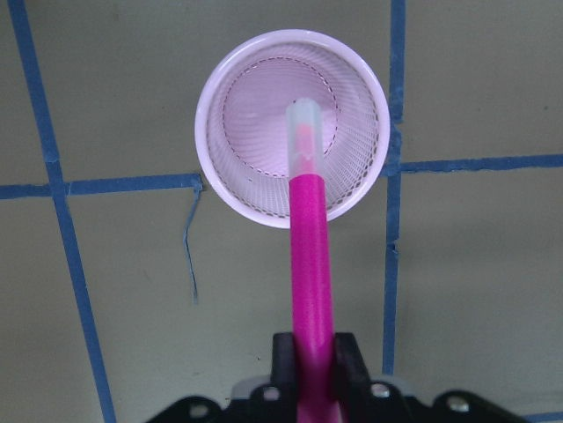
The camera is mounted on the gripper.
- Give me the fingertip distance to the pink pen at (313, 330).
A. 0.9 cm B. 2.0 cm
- B
